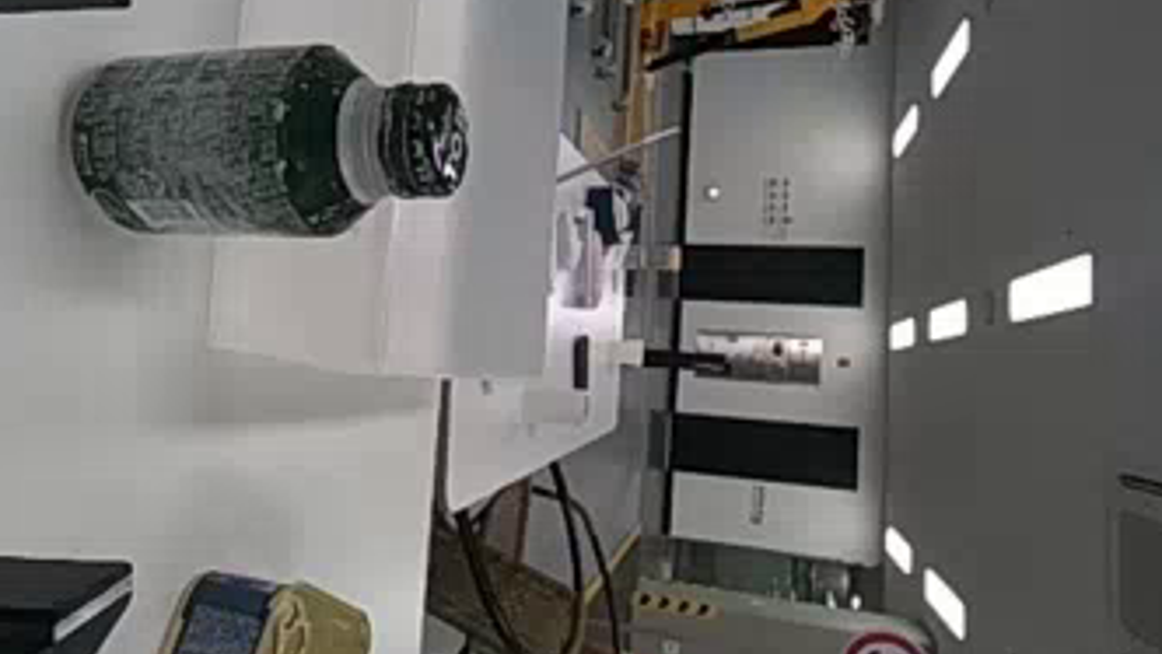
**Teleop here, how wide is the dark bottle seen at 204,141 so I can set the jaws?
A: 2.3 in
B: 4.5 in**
A: 2.3 in

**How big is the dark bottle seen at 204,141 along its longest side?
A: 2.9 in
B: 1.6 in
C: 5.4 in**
C: 5.4 in

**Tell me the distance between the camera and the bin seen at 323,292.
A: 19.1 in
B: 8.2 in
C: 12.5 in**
C: 12.5 in

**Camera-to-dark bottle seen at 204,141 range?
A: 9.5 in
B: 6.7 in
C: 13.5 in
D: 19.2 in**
A: 9.5 in

